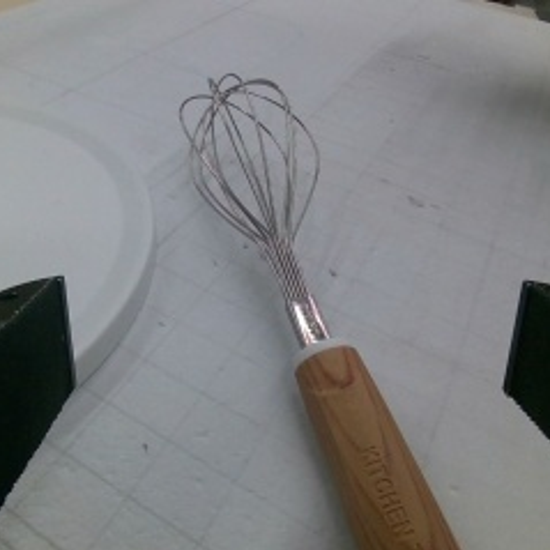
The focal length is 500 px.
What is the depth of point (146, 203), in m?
0.216
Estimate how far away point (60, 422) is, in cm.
15.4
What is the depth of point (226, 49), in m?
0.374
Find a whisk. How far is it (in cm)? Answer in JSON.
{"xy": [254, 146], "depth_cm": 27.9}
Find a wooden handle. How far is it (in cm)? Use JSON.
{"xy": [396, 521], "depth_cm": 12.7}
